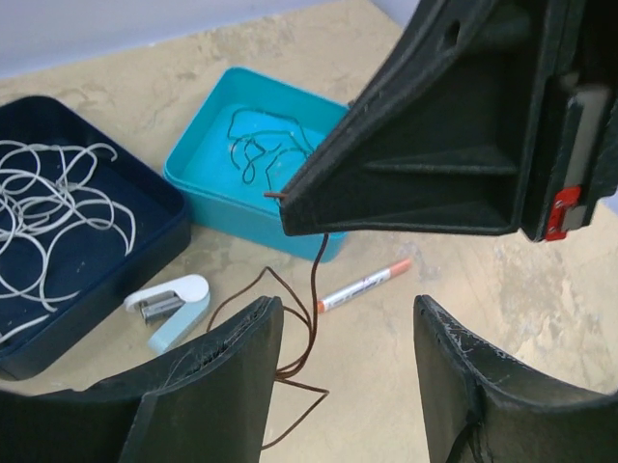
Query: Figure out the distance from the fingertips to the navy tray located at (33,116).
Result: 40.6 centimetres
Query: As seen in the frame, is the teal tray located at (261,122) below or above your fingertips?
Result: above
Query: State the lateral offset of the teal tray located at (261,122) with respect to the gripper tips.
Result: 12.5 centimetres left
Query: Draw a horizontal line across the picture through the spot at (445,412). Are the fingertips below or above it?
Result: above
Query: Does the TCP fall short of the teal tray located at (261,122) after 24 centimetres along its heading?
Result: yes
